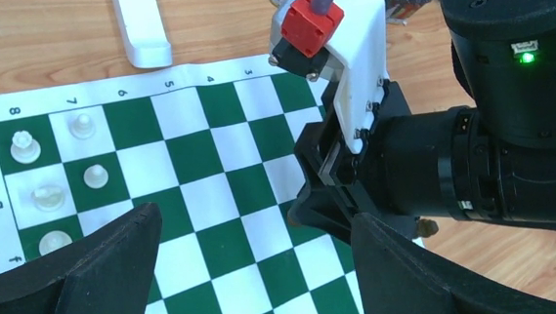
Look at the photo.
### Estimate the camera's range to point (330, 284). A rough figure will do. Reply in plain English.
About 347 mm.

### What's the distance to point (540, 213) from the camera position? A rough figure will do. Reply in plain English.
It's roughly 187 mm from the lens.

### which of point (424, 301) and point (353, 80) does the camera see from farther away
Reply in plain English.
Point (353, 80) lies farther out.

### Tell me which of point (130, 219) and point (88, 74) is more distant from the lens. Reply in plain English.
The farther one is point (88, 74).

### What distance is point (205, 236) from the camera at? A rough figure will do. Reply in plain English.
It's roughly 313 mm from the lens.

